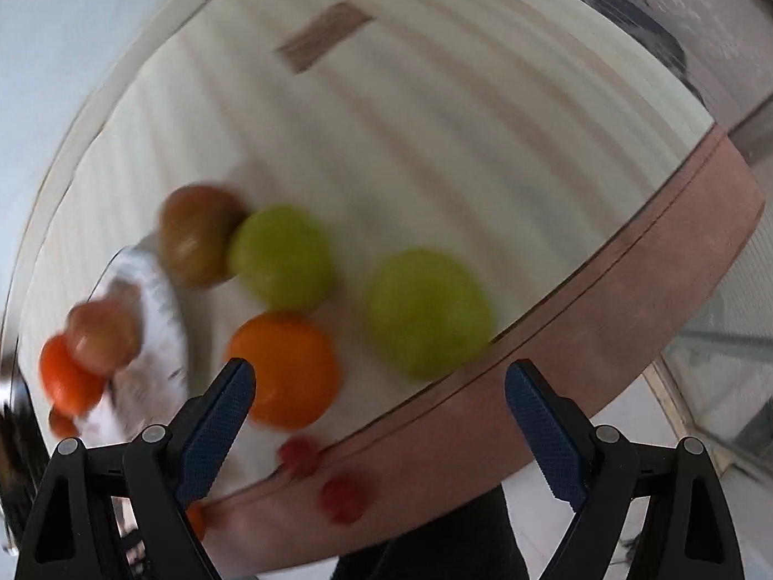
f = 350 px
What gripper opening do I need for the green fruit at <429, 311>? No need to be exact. 51 millimetres
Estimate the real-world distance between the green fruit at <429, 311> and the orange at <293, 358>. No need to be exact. 67 millimetres
